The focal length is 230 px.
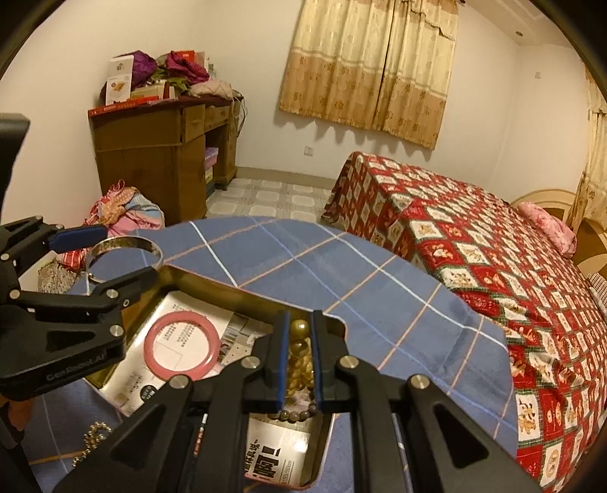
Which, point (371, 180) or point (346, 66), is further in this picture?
point (346, 66)

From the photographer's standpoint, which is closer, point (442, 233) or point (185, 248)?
point (185, 248)

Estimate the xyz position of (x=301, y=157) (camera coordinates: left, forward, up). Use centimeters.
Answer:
(-4.3, 203.6, 94.3)

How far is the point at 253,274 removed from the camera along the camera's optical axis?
291 mm

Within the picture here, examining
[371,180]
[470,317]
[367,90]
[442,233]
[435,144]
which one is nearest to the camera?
[470,317]

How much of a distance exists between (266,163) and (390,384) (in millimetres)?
2243

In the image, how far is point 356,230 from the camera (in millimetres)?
1007

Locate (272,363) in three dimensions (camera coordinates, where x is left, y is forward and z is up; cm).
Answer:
(0.9, 7.8, -3.8)

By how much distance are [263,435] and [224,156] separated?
1.864 m

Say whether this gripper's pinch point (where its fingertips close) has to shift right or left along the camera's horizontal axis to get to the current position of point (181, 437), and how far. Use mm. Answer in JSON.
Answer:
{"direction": "left", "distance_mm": 34}

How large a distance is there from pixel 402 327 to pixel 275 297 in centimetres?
15.9

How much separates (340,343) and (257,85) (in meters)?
2.160

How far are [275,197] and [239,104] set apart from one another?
2.918ft

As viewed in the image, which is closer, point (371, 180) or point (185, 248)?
point (185, 248)

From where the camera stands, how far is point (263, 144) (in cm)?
195.1

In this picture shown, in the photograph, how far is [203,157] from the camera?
3.848ft

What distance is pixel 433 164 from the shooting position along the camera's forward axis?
1.945m

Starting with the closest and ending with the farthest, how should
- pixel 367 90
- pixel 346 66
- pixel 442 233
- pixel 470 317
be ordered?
pixel 470 317
pixel 442 233
pixel 346 66
pixel 367 90

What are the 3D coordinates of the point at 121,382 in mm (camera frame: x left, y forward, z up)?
(162, 146, -114)

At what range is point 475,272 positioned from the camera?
0.375 meters

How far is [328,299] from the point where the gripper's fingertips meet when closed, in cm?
15.4

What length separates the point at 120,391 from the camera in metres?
0.139

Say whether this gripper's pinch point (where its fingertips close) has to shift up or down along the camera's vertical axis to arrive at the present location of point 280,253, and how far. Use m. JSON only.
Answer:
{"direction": "up", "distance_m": 0.043}

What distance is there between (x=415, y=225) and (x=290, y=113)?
174.7 centimetres

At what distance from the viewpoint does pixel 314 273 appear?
12.08 inches

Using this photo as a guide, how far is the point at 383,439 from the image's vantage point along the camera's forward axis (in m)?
0.043

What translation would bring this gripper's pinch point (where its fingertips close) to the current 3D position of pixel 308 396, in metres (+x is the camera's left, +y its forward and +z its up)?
(-0.010, 0.050, -0.084)
